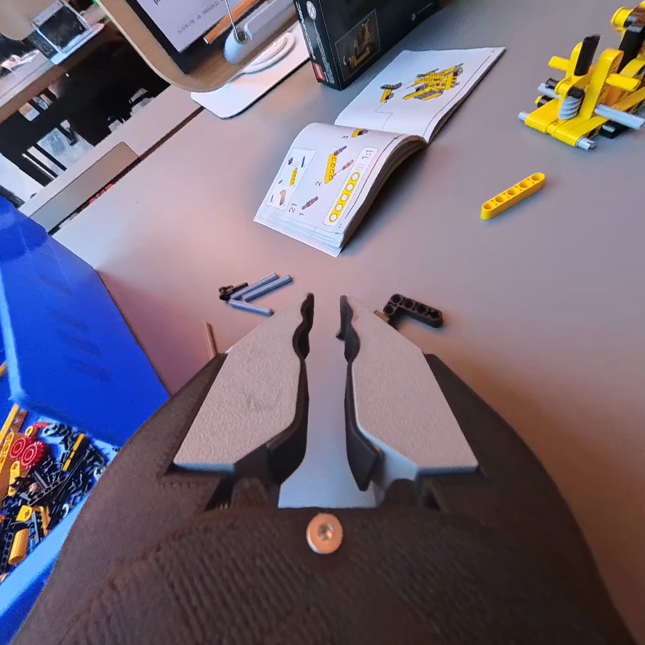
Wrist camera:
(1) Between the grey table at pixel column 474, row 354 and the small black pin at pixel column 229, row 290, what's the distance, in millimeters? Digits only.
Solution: 172
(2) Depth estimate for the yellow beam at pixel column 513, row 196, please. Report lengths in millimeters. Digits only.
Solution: 177
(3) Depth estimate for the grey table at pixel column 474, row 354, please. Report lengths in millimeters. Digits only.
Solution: 152
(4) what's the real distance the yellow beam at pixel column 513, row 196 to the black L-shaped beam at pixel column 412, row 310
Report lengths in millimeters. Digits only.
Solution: 94
